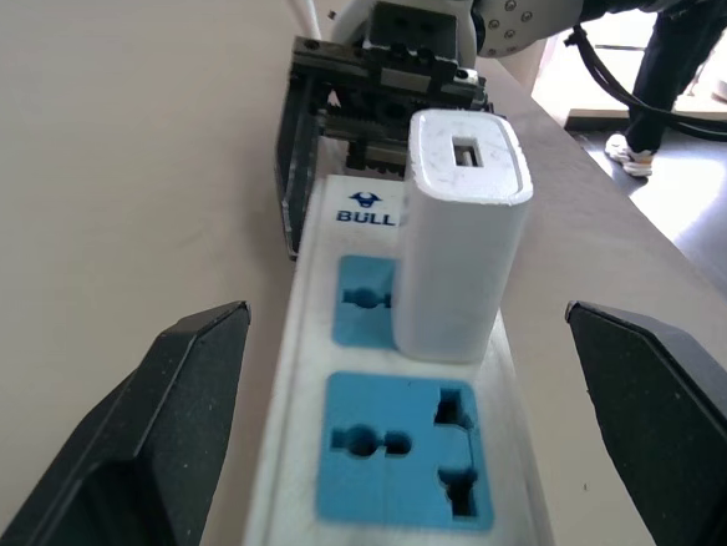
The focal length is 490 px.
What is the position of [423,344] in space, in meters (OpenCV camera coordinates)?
(0.014, 0.017, 0.114)

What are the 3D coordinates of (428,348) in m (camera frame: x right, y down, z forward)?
(0.015, 0.018, 0.114)

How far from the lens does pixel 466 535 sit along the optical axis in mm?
87

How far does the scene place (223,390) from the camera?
0.090 metres

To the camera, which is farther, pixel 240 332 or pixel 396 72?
pixel 396 72

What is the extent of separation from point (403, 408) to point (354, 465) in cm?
1.7

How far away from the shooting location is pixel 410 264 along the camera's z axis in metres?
0.104

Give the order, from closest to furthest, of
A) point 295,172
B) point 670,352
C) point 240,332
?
point 670,352 < point 240,332 < point 295,172

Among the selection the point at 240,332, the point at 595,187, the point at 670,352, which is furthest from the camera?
the point at 595,187

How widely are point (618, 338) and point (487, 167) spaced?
4.0 centimetres

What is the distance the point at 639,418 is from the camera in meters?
0.078

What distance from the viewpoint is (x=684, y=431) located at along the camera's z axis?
6.7 cm

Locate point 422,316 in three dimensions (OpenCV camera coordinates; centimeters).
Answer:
(1.3, 1.0, 10.9)

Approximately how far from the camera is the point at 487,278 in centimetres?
10.2

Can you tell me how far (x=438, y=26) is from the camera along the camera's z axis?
193 millimetres

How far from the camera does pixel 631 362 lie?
81 millimetres

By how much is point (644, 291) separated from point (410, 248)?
15.3 cm

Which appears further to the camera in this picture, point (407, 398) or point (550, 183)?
point (550, 183)

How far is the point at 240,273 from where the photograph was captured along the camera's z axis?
0.649 feet

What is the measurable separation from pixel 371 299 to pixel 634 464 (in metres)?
0.072

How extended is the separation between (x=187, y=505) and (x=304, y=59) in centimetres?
16.7

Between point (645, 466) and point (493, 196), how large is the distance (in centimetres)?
5.1

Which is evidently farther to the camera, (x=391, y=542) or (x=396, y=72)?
(x=396, y=72)
